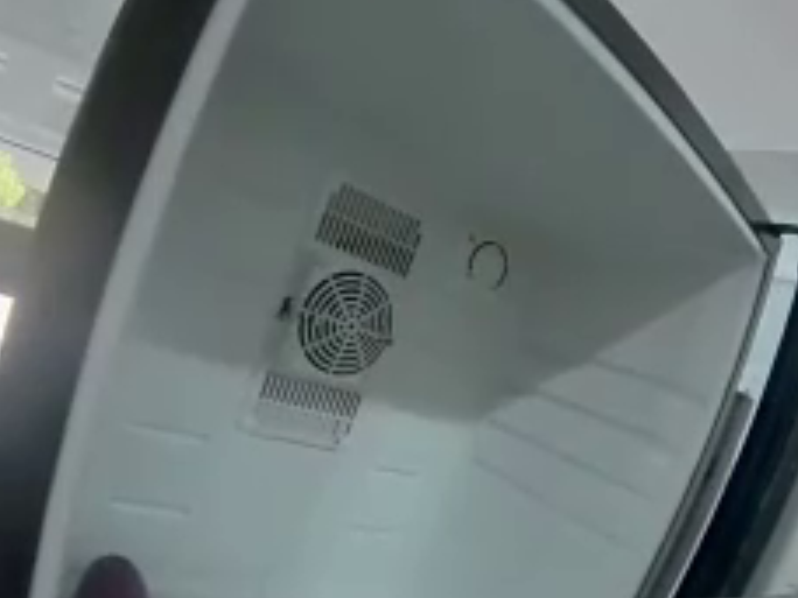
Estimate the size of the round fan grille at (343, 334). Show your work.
True size ~ 8.2 cm
Edge pixels: (343, 274), (343, 375)
Size in pixels = 375 - 274 = 101 px
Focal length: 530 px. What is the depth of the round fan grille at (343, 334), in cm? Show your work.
Distance from the camera = focal length * true size / size in pixels = 530 * 8.2 / 101 = 43.0 cm
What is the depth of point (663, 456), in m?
0.359
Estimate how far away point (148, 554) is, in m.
0.388
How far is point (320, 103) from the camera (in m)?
0.309
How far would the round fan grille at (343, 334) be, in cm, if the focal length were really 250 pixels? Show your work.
Distance from the camera = focal length * true size / size in pixels = 250 * 8.2 / 101 = 20.3 cm
